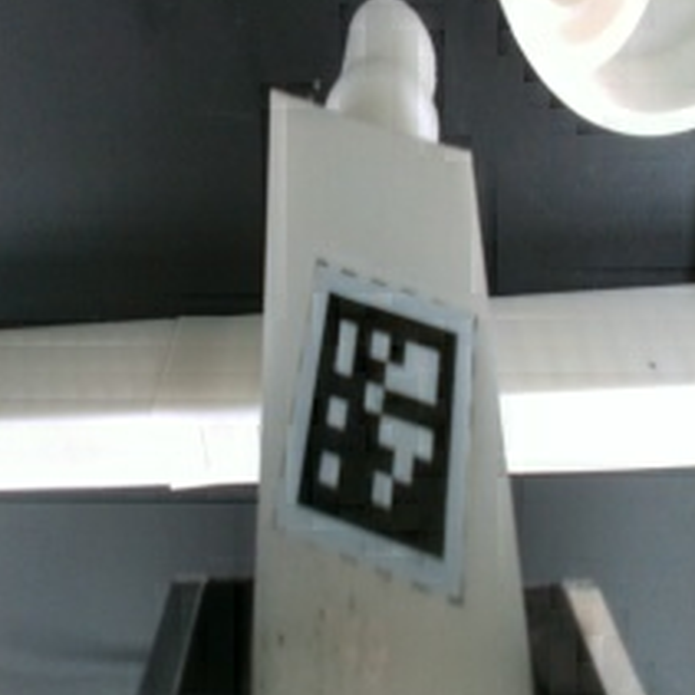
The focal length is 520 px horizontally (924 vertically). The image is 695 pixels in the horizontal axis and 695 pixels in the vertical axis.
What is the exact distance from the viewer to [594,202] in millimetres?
175

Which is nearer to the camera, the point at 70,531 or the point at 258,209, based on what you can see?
the point at 258,209

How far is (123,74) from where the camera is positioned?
0.166 meters

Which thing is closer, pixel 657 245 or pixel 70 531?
pixel 657 245

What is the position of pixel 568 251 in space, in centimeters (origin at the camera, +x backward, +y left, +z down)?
(-18.2, -7.7, -1.9)

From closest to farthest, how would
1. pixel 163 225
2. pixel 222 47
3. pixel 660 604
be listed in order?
1. pixel 222 47
2. pixel 163 225
3. pixel 660 604

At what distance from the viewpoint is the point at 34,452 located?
184mm

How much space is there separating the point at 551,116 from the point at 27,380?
0.613 feet

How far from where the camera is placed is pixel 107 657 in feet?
0.932

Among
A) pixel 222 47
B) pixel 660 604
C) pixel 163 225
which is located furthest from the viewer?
pixel 660 604

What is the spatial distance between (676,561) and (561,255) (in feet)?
0.382

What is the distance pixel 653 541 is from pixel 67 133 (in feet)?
0.830

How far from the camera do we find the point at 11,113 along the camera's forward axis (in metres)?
0.173

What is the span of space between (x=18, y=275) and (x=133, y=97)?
6.9cm

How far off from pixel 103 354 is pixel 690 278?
0.210 metres

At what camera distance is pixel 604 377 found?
0.548 ft

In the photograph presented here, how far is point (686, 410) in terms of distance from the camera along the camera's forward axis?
166 millimetres

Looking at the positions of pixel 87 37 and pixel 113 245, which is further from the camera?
pixel 113 245

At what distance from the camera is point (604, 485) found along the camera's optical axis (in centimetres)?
22.2

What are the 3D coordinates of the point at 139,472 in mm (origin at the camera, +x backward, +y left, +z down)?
(-186, 74, 25)

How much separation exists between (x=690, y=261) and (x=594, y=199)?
39 mm

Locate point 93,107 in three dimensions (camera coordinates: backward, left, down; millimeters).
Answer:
(-171, 83, -44)

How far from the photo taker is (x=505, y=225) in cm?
17.9
